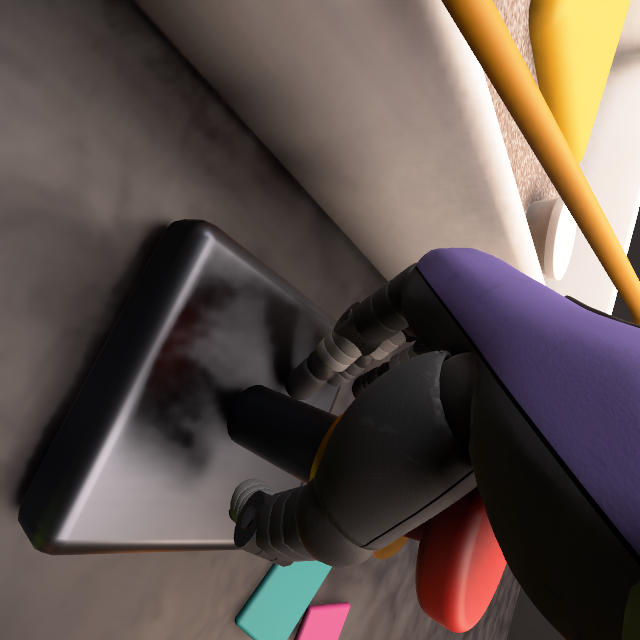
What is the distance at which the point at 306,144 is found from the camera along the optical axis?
171mm

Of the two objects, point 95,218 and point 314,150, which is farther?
point 314,150

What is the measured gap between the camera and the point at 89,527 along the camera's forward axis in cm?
13.0

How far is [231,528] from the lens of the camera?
0.178 metres

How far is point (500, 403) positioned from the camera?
66 millimetres

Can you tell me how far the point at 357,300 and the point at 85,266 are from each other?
0.164m

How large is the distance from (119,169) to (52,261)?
0.039 metres

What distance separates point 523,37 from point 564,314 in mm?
367

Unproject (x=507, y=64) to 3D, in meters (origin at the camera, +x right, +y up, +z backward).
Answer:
(0.044, 0.060, -0.097)

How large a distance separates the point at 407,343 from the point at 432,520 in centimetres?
23.9

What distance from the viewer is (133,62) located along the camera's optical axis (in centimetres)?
14.2

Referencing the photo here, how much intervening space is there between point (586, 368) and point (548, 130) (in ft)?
0.261

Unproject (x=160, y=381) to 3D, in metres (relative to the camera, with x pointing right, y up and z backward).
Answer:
(-0.054, -0.021, -0.140)

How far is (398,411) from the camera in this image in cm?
8.2

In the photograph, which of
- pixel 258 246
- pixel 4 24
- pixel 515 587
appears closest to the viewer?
pixel 4 24

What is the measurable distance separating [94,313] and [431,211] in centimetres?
14.1

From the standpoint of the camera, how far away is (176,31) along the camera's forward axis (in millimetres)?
140

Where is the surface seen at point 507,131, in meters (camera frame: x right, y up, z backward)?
(0.156, 0.157, -0.344)

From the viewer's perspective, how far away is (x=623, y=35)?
1.973ft

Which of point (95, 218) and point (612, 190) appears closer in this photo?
point (95, 218)

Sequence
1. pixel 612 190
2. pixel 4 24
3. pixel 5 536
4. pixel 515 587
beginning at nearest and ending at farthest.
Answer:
1. pixel 4 24
2. pixel 5 536
3. pixel 612 190
4. pixel 515 587

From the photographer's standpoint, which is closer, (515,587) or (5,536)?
(5,536)

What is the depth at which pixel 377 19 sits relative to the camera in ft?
0.354
